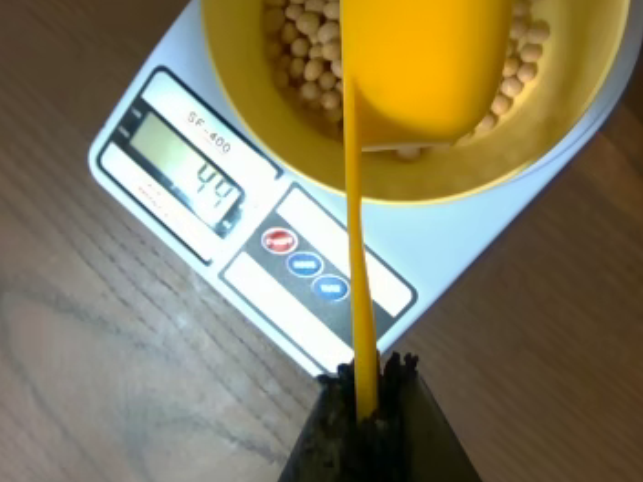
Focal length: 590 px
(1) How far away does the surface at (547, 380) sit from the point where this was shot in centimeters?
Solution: 25.3 centimeters.
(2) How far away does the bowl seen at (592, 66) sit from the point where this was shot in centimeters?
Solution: 15.9 centimeters.
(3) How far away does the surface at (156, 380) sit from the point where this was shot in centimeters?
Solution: 29.1 centimeters.
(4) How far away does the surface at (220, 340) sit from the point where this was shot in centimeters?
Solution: 28.1 centimeters.
